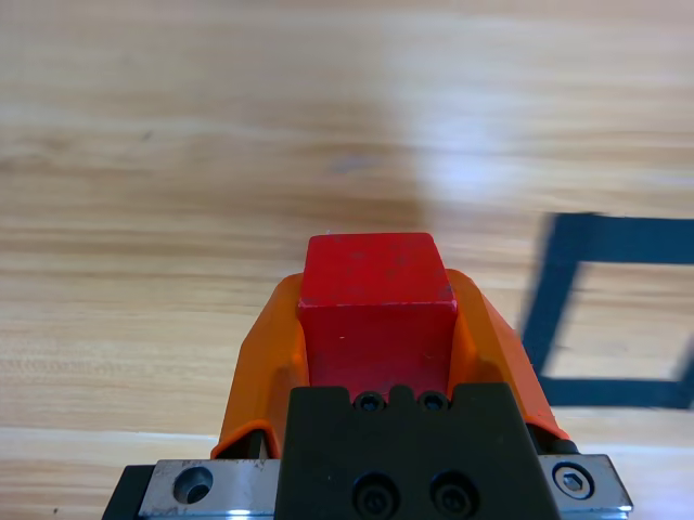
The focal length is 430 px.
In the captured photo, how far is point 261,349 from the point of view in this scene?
0.332 ft

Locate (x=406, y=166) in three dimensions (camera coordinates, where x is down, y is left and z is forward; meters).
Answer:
(-0.035, -0.021, 0.152)

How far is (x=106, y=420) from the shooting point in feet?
0.70

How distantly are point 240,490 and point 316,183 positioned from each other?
0.354 feet

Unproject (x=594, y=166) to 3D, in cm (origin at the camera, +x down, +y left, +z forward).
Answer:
(-3.5, -9.0, 15.2)

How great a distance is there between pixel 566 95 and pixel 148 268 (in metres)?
0.17

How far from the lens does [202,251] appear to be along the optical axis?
0.17 meters

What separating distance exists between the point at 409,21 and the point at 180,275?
0.413 ft

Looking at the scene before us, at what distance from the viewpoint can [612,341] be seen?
0.627ft

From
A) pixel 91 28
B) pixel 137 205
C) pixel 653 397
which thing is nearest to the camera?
pixel 91 28

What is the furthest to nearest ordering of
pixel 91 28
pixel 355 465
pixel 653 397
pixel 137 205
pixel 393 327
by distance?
pixel 653 397, pixel 137 205, pixel 91 28, pixel 393 327, pixel 355 465

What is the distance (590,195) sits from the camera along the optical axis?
0.16 meters

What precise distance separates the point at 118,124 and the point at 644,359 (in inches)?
9.49

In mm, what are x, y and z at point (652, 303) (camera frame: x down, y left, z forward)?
(17, -131, 181)

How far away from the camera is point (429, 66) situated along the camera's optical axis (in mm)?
137

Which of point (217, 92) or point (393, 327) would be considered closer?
point (393, 327)

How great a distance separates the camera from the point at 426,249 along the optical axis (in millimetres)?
127

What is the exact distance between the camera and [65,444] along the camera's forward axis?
223 mm

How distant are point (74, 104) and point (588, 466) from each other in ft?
0.57

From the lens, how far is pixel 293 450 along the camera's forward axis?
68mm

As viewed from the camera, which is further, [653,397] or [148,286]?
[653,397]

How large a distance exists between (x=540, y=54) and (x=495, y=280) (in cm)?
8.4

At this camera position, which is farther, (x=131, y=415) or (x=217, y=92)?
(x=131, y=415)
